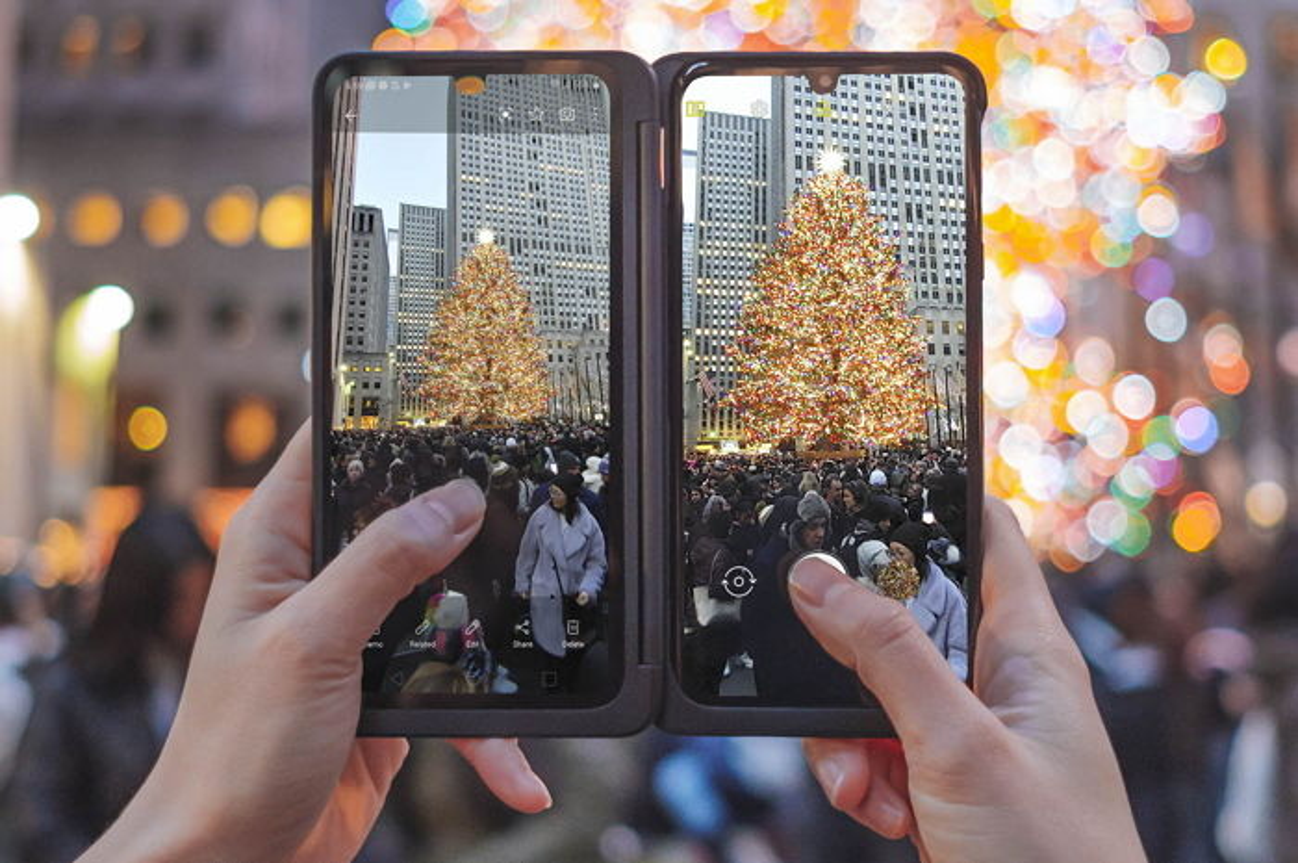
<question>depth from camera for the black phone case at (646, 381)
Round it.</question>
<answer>~0.31 meters</answer>
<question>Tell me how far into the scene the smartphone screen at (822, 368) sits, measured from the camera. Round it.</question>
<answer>~0.34 meters</answer>
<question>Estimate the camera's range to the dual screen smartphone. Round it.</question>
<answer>~0.31 meters</answer>
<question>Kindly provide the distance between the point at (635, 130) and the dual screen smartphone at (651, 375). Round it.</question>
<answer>~0.06 meters</answer>
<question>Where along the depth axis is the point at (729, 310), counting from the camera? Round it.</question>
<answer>~0.33 meters</answer>
